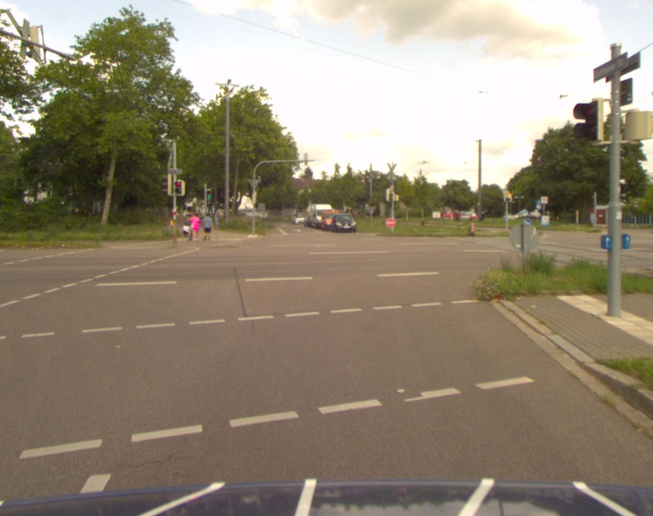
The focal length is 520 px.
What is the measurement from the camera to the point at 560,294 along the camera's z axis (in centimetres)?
924

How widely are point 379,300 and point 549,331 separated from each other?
3.18m

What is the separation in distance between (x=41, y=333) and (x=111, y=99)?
108 feet

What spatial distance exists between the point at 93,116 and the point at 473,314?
3005cm

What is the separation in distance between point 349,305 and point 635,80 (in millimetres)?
5278

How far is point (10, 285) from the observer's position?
1168cm

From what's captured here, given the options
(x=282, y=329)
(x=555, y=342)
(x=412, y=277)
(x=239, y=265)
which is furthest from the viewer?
(x=239, y=265)

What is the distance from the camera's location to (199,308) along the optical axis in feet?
29.9

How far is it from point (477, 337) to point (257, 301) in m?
4.18

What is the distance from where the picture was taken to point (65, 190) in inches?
1492

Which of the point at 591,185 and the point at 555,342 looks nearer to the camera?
the point at 555,342

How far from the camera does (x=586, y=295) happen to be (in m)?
9.26

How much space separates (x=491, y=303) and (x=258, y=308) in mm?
3837

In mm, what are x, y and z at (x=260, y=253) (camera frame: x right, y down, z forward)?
(-2613, -217, 19932)

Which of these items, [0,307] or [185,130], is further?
[185,130]

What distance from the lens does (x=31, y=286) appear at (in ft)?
38.1

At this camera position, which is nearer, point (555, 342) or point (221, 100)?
point (555, 342)

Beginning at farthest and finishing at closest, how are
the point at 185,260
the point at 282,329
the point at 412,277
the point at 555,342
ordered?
the point at 185,260 > the point at 412,277 > the point at 282,329 > the point at 555,342

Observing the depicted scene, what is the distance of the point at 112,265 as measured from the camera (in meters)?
15.4

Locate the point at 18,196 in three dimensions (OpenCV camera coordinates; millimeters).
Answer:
(-23323, -4668, 38400)

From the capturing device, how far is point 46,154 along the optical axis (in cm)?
3732

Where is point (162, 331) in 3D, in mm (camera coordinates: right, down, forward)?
(-2355, 1024, 7426)

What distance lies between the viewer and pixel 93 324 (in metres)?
7.86
